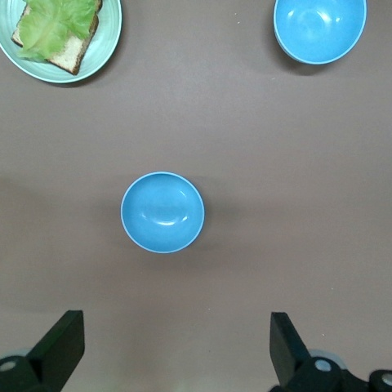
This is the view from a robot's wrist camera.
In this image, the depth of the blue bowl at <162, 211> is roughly five hundred fifty-one millimetres.
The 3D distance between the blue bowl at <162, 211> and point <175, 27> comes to two hundred ninety-nine millimetres.
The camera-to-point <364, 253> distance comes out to five hundred seventy-seven millimetres.
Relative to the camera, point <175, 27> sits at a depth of five hundred millimetres.
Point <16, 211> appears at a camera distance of five hundred fifty-nine millimetres.
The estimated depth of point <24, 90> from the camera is five hundred eighteen millimetres.
